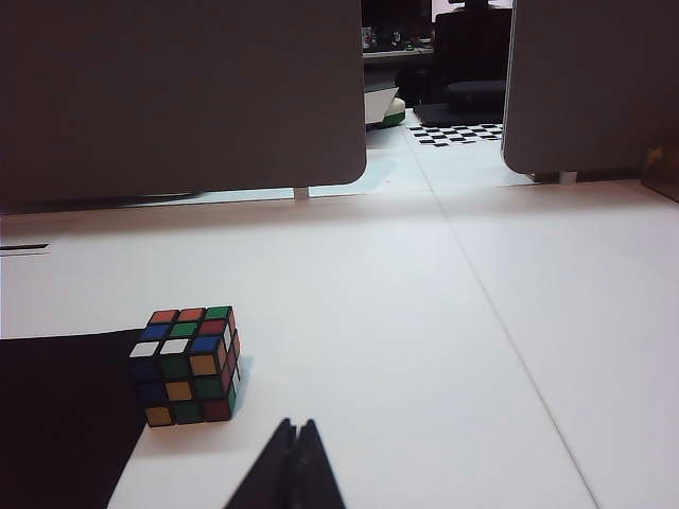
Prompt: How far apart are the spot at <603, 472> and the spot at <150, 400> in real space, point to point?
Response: 28.2 centimetres

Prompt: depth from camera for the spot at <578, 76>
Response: 65.4 centimetres

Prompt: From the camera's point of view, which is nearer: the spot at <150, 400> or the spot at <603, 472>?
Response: The spot at <603, 472>

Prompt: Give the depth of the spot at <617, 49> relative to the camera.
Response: 63.7 centimetres

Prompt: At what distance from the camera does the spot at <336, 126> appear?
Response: 67.7 centimetres

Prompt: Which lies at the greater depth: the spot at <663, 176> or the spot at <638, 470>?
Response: The spot at <663, 176>

